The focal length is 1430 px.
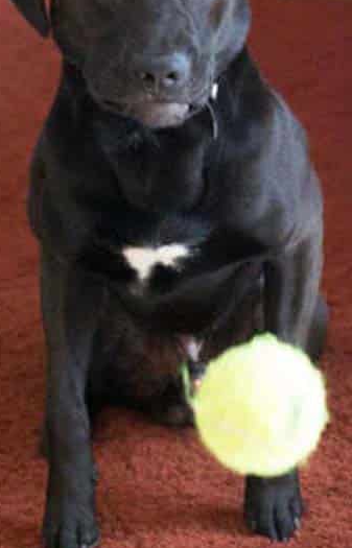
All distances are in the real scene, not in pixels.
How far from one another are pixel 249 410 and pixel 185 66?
13.4 inches

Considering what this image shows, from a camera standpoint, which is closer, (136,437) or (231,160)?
(231,160)

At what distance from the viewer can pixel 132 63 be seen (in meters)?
1.39

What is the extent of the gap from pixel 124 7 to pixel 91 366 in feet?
1.77

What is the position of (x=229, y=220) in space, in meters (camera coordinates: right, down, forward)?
(0.06, -0.06, 1.54)

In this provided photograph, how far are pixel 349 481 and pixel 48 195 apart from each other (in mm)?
491

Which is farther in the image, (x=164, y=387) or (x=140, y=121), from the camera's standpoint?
(x=164, y=387)

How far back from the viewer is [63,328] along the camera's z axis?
64.4 inches

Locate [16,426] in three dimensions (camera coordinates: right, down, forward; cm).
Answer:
(-21, 20, 186)

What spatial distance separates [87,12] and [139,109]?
0.39 ft

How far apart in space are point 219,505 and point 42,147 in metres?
0.46

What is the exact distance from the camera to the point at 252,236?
1550 mm

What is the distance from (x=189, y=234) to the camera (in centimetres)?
154

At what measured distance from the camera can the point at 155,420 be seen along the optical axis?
185cm

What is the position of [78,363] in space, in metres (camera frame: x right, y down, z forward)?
(-0.11, 0.10, 1.65)

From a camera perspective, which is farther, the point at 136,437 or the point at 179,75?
the point at 136,437

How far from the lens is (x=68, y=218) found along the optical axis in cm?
155

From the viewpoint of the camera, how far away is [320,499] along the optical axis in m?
1.66

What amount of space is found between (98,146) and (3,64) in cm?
205

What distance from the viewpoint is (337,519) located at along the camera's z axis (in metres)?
1.61

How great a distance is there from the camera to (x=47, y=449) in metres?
1.73
